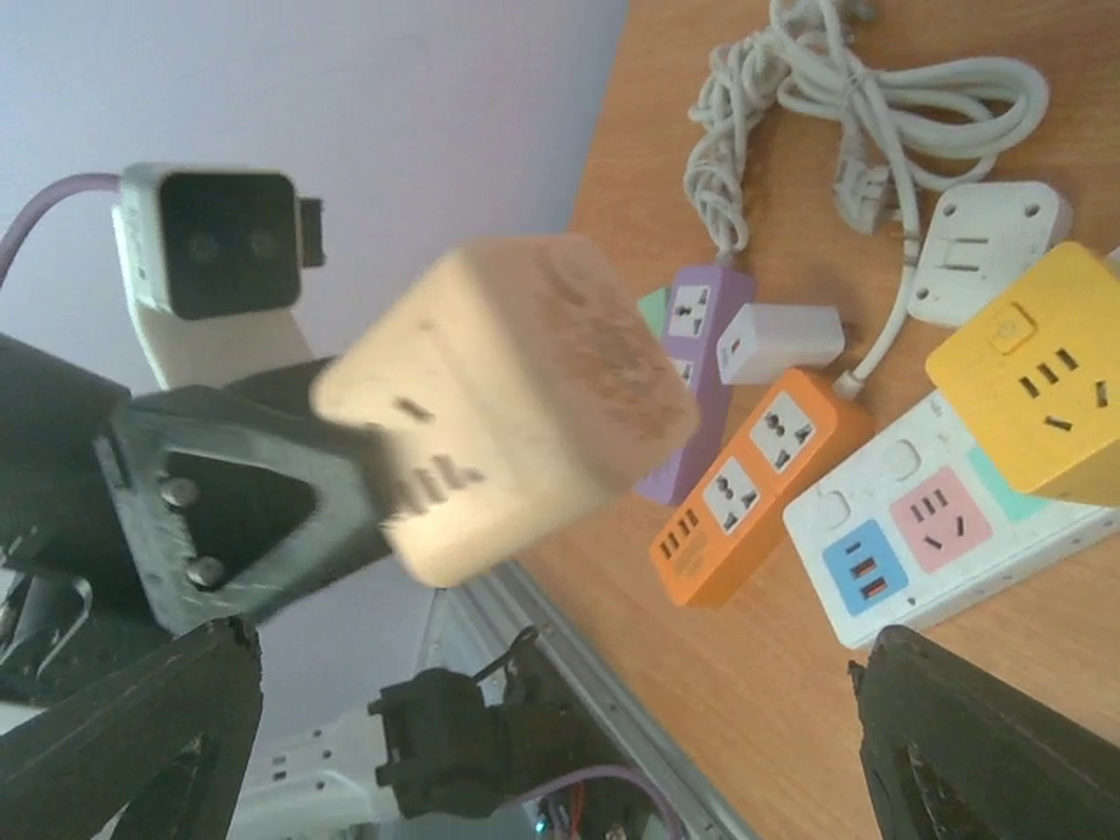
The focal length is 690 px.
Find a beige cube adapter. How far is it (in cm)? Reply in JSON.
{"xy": [518, 385], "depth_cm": 12.3}
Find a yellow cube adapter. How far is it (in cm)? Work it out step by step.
Pixel: (1028, 371)
Edges: (1022, 275), (1022, 492)
Size in the image = 492 − 275 = 217 px
Physical size ≈ 6.9 cm
Distance = focal length × physical size / size in the image = 690 × 6.9 / 217 = 21.9 cm
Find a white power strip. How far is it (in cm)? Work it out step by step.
Pixel: (912, 532)
Edges: (900, 420), (989, 595)
Size in the image = √((989 − 900)² + (595 − 420)²) = 196 px
Physical size ≈ 8.1 cm
Distance = focal length × physical size / size in the image = 690 × 8.1 / 196 = 28.5 cm
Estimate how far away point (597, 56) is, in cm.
71.1
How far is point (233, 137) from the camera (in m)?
0.588
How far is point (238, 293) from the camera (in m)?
0.205
